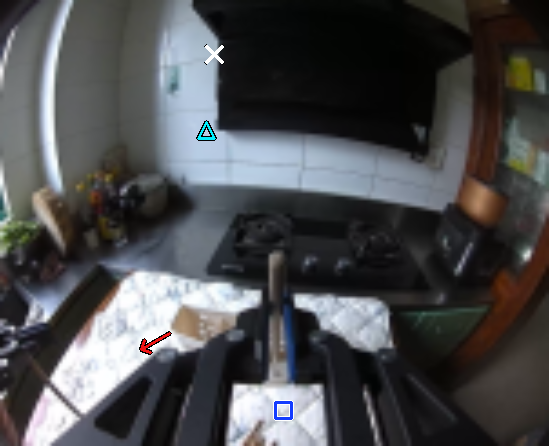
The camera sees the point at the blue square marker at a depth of 28.5 cm.
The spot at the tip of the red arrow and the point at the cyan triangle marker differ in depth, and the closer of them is the spot at the tip of the red arrow.
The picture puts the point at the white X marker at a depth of 74.2 cm.
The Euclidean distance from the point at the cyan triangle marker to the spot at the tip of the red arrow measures 88.6 cm.
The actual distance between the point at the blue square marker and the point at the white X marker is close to 120.2 cm.
